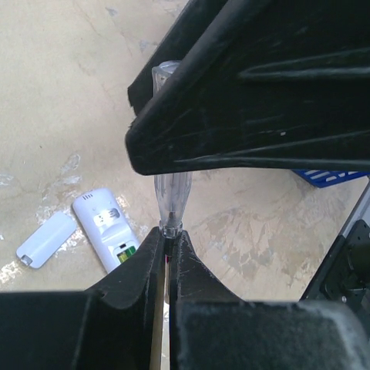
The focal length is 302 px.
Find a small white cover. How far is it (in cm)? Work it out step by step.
Pixel: (45, 240)
Edge pixels: (24, 262), (70, 216)
Apparent size = sqrt((70 - 24)^2 + (262 - 216)^2) = 65 px
Actual size: about 6.1 cm
Depth = focal length * actual size / apparent size = 302 * 6.1 / 65 = 28.3 cm
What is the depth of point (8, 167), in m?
0.308
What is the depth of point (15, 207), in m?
0.296
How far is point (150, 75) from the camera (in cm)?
10.2
